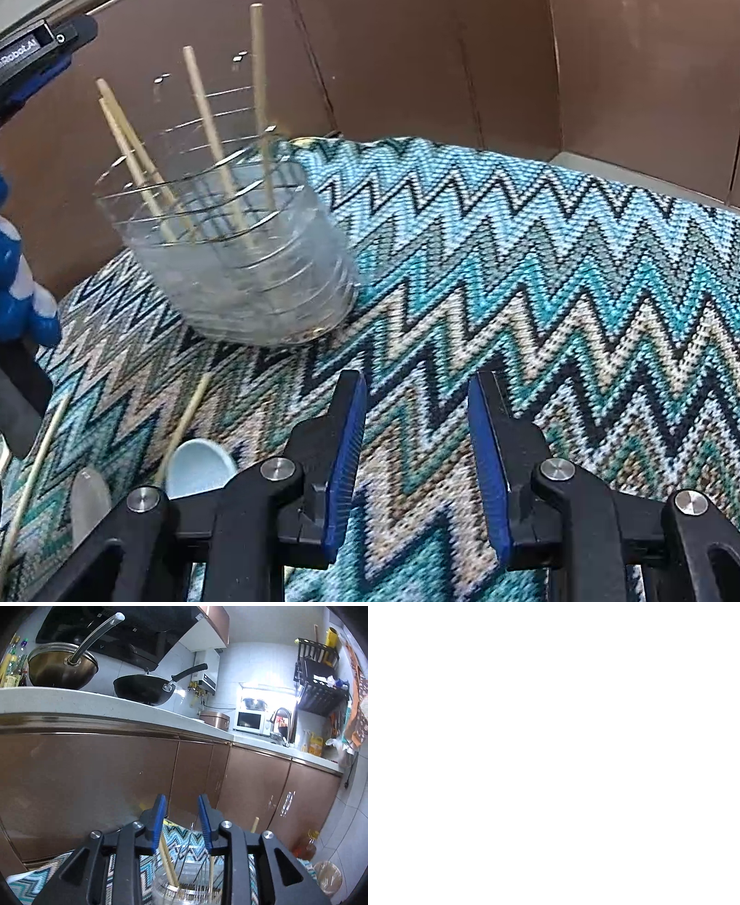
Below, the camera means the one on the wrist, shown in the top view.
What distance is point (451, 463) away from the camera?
20.0 cm

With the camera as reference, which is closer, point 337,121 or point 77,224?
point 77,224

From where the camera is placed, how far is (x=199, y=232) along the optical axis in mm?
224

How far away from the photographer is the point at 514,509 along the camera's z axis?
0.229 ft

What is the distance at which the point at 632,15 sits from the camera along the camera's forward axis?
0.63 m

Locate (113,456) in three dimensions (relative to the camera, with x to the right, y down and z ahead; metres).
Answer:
(-0.178, 0.108, 0.260)

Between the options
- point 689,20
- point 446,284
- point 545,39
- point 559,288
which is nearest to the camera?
point 559,288

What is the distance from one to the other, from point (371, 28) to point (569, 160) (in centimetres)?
67.8

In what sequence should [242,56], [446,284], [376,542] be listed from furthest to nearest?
[242,56] → [446,284] → [376,542]

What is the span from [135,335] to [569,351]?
13.01 inches

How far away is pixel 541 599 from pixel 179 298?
0.27 metres

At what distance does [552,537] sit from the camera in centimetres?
6.3

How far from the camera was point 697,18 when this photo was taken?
0.53 m

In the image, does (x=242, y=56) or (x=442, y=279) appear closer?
(x=442, y=279)

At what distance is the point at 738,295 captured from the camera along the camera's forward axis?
0.659 feet

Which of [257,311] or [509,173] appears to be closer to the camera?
[257,311]

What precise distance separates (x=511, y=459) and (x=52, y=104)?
52.0 centimetres

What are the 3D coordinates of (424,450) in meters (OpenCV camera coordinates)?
(0.025, 0.073, 0.210)

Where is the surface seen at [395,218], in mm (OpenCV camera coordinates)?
(20, -65, 353)

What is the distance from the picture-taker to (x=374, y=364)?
0.846 ft

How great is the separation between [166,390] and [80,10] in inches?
15.76

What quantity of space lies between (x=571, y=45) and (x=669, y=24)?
0.24 meters

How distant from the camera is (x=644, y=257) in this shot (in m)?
0.25
